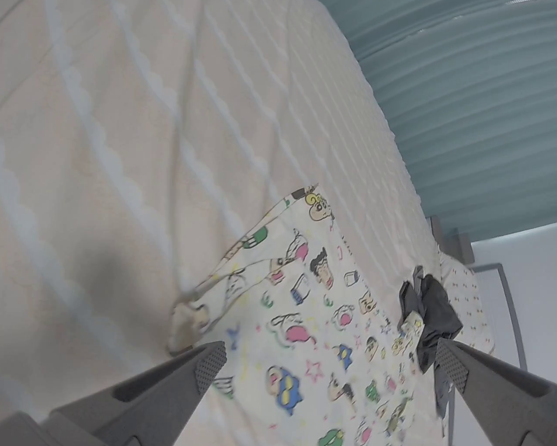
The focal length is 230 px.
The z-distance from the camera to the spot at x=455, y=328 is 0.471 metres.
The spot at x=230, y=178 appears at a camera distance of 0.238 metres.
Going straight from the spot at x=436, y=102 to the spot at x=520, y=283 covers 1.353 metres.
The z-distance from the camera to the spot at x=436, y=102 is 1.033 metres.
